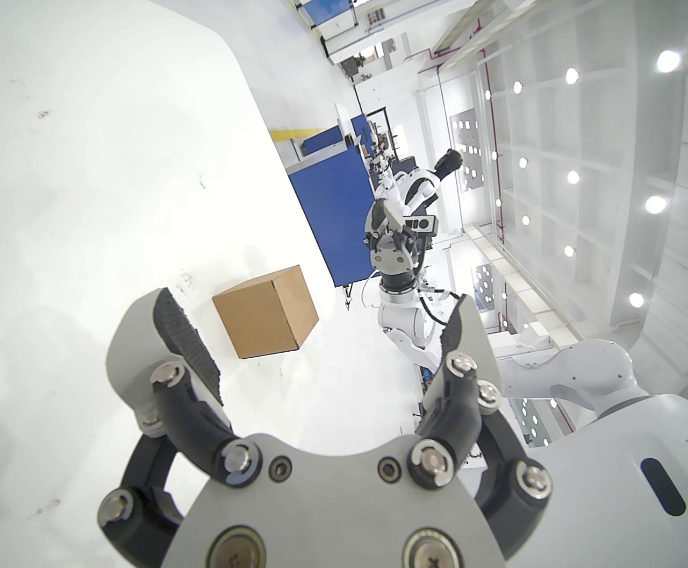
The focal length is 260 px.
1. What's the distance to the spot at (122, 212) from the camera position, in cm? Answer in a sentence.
In camera coordinates, the spot at (122, 212) has a depth of 21.3cm.
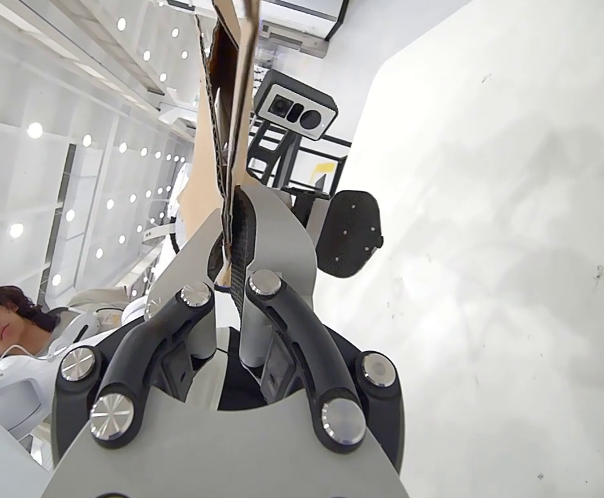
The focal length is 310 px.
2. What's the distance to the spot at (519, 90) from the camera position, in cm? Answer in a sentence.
In camera coordinates, the spot at (519, 90) has a depth of 31.4cm.
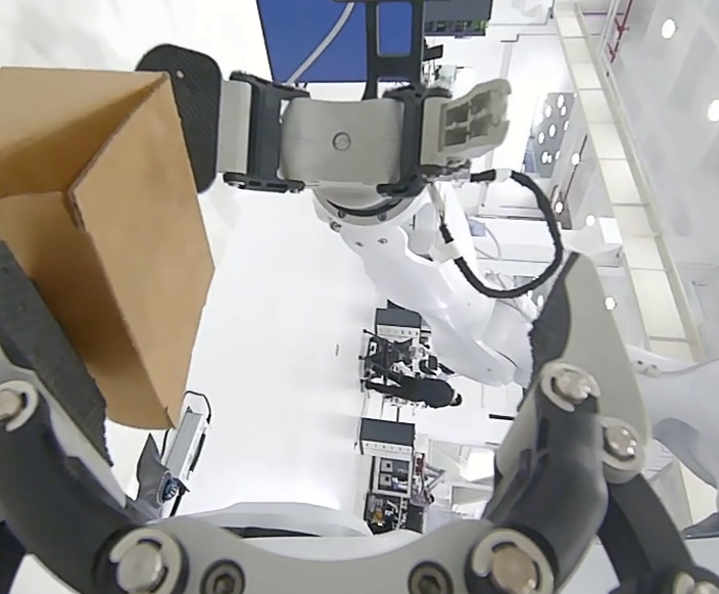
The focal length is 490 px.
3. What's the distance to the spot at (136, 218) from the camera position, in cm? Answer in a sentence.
In camera coordinates, the spot at (136, 218) has a depth of 13.0cm.
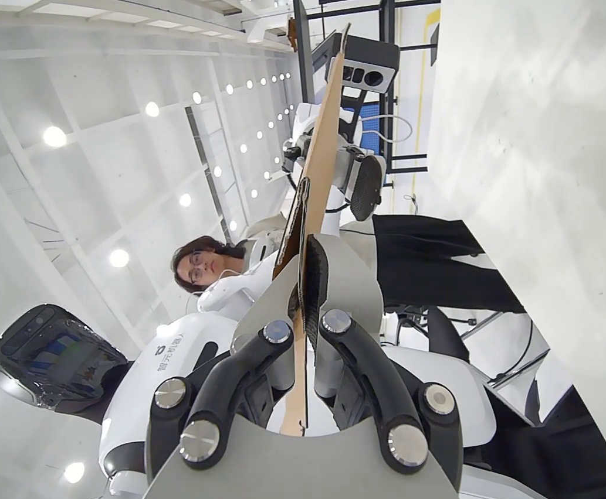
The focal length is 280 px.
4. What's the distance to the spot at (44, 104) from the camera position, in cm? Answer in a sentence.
In camera coordinates, the spot at (44, 104) has a depth of 281.8cm.
